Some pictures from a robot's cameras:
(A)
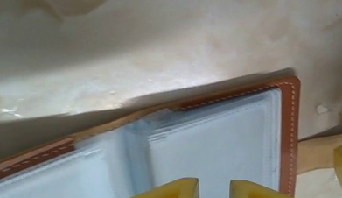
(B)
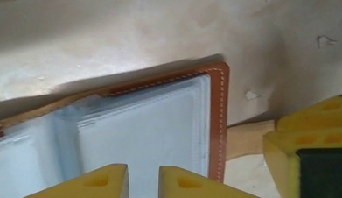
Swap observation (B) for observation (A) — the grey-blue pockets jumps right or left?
right
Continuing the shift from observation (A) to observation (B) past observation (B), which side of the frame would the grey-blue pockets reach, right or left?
left
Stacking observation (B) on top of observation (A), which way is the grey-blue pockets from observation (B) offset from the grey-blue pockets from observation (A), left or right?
left
